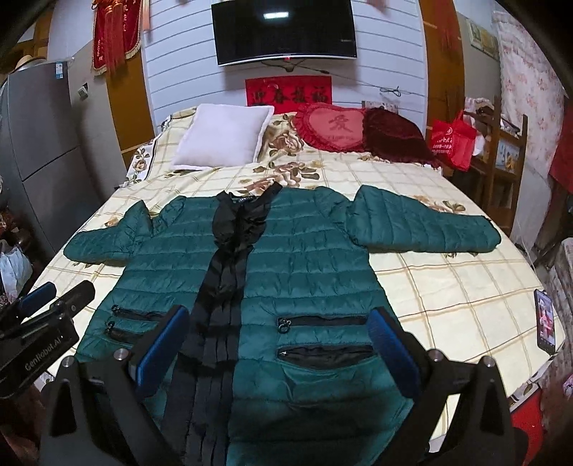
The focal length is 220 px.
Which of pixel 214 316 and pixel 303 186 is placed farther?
pixel 303 186

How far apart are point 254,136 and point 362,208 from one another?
690mm

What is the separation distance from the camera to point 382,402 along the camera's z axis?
15.4 centimetres

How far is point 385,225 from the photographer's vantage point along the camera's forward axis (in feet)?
1.199

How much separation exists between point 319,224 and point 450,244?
0.936ft

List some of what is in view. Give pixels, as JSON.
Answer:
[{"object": "phone", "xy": [545, 321]}]

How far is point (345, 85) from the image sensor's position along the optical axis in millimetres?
959

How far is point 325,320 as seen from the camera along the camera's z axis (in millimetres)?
251

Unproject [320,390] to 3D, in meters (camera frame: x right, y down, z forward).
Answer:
(0.044, 0.147, 0.183)

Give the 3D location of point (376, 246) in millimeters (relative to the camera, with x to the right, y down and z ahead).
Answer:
(178, 3, 360)

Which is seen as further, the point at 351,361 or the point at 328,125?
the point at 328,125

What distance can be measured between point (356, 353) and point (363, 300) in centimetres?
7.7

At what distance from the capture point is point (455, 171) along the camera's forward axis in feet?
2.791

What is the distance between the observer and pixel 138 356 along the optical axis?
0.063 m

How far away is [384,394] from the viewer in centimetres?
16.1

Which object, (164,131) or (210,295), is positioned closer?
(210,295)

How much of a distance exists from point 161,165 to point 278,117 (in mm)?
676

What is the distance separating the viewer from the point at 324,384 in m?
0.189
